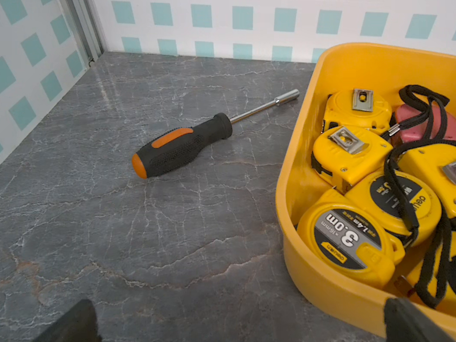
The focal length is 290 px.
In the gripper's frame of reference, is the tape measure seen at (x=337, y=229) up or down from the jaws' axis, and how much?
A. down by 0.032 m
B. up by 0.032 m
A.
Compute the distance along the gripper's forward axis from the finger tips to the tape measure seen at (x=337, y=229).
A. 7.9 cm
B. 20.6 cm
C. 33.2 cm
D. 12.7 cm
A.
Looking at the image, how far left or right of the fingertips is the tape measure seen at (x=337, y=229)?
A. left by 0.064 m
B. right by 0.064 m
B.
